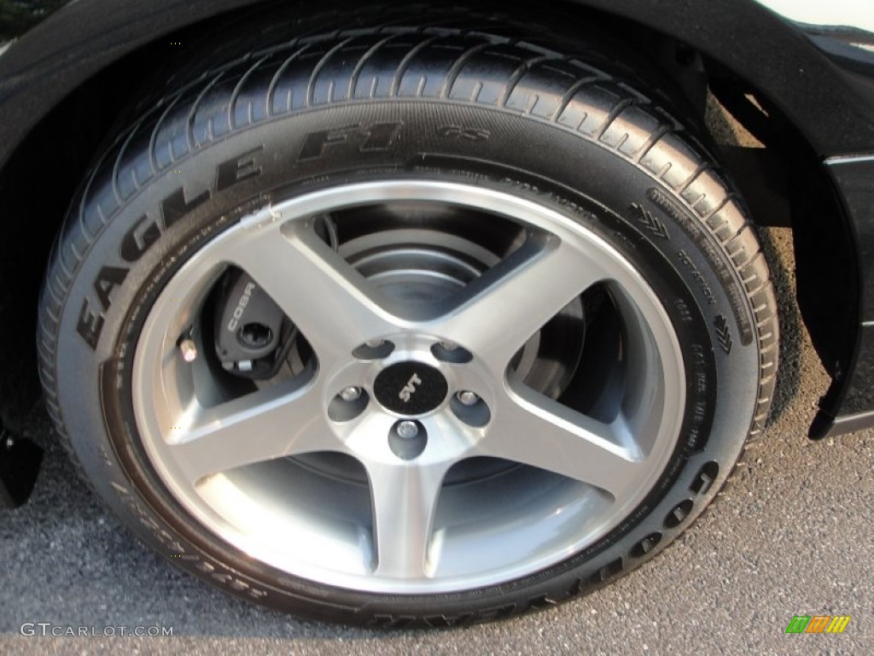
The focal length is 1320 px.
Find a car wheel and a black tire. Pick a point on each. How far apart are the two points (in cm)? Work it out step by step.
Car wheel: at (405, 325), depth ≈ 114.7 cm
Black tire: at (442, 141), depth ≈ 107.0 cm
Offset in the image plane ≈ 15.2 cm
Depth offset = 114.7 − 107.0 = 7.7 cm
Total distance = √(offset in the image plane² + depth offset²) = √(15.2² + 7.7²) = 17.0 cm
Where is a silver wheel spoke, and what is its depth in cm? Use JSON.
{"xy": [517, 301], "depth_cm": 114.2}
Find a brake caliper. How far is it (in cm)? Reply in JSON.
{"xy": [247, 327], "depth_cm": 124.3}
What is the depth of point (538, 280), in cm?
112.9
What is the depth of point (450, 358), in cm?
117.9
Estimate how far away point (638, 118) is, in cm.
108.4
